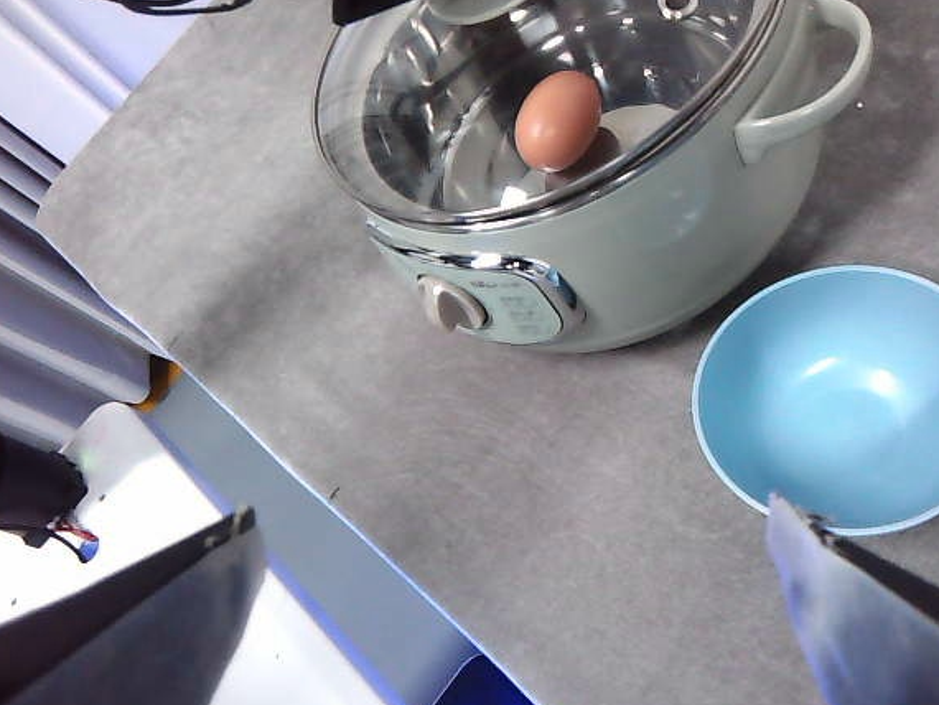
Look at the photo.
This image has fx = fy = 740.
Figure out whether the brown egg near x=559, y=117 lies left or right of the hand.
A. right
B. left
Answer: A. right
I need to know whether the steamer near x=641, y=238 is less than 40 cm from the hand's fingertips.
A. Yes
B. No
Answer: A. Yes
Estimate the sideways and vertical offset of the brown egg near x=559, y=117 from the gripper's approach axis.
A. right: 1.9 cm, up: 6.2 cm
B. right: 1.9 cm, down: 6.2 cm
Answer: A. right: 1.9 cm, up: 6.2 cm
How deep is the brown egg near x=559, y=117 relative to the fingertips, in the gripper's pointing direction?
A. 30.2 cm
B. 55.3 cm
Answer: A. 30.2 cm
